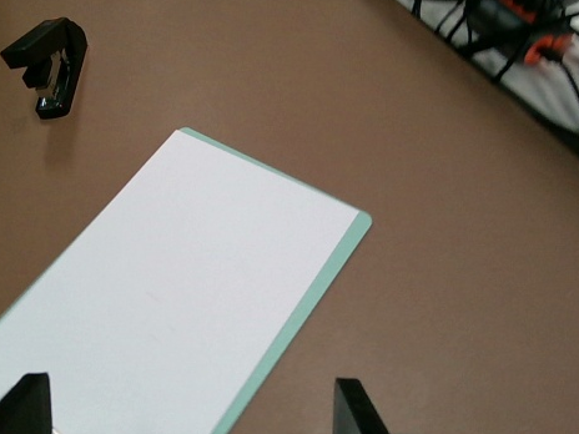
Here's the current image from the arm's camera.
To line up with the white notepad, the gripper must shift left.
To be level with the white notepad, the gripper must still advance nine inches.
